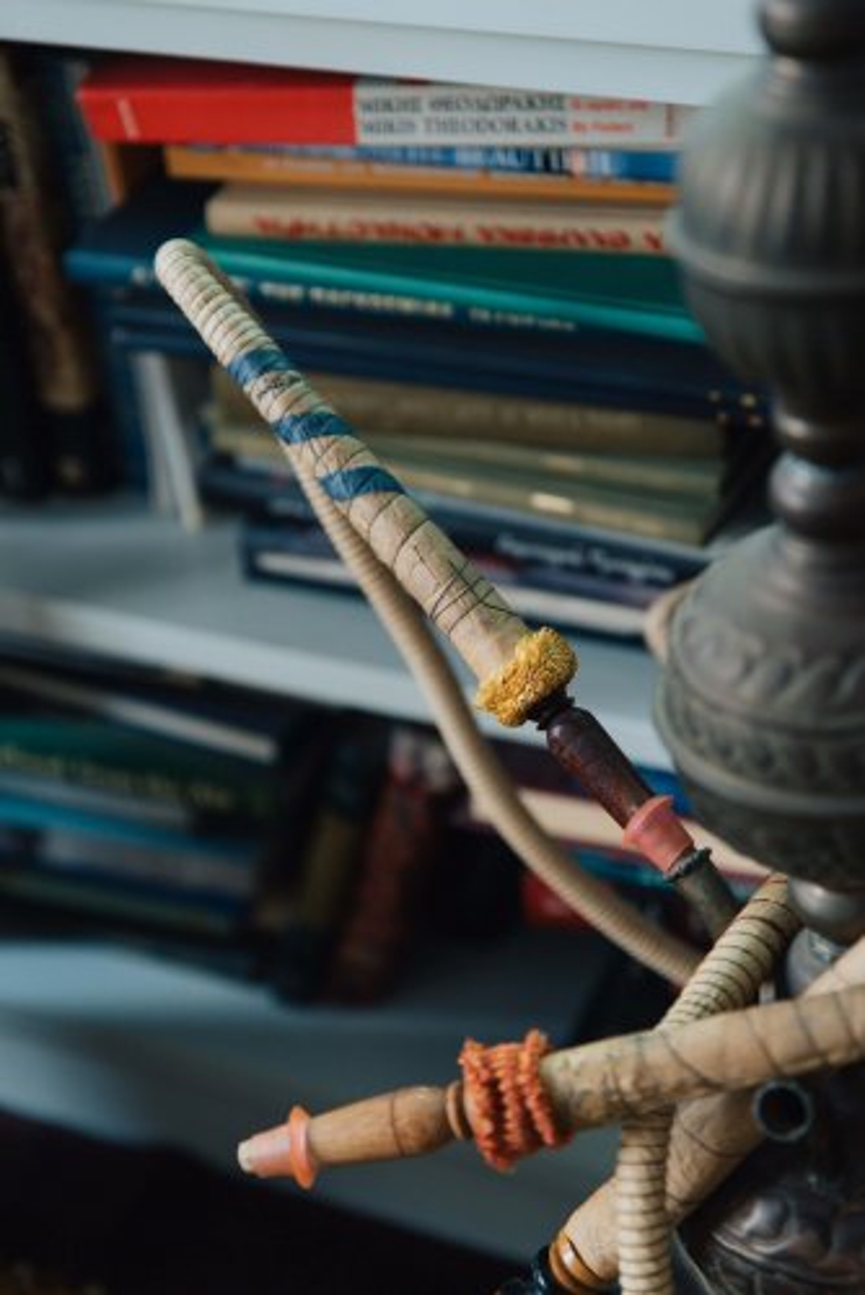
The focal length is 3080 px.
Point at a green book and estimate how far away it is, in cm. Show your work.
Pixel: (470, 283)
Endpoints: (195, 236), (687, 309)
Size in pixels = sqrt((687 - 195)^2 + (309 - 236)^2) = 497 px
True size: about 20.9 cm
Depth = focal length * true size / size in pixels = 3080 * 20.9 / 497 = 129.5 cm
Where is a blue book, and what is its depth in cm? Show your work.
Pixel: (464, 356)
Endpoints: (102, 314), (760, 397)
Size in pixels = sqrt((760 - 102)^2 + (397 - 314)^2) = 663 px
True size: about 28.3 cm
Depth = focal length * true size / size in pixels = 3080 * 28.3 / 663 = 131.5 cm
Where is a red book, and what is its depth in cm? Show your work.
Pixel: (348, 112)
Endpoints: (78, 97), (679, 128)
Size in pixels = sqrt((679 - 78)^2 + (128 - 97)^2) = 602 px
True size: about 25.0 cm
Depth = focal length * true size / size in pixels = 3080 * 25.0 / 602 = 127.9 cm
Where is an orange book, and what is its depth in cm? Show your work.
Pixel: (405, 177)
Endpoints: (167, 161), (669, 198)
Size in pixels = sqrt((669 - 167)^2 + (198 - 161)^2) = 503 px
True size: about 21.4 cm
Depth = focal length * true size / size in pixels = 3080 * 21.4 / 503 = 131.0 cm
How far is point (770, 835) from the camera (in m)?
0.833
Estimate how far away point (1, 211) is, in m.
1.445
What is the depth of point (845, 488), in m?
0.817
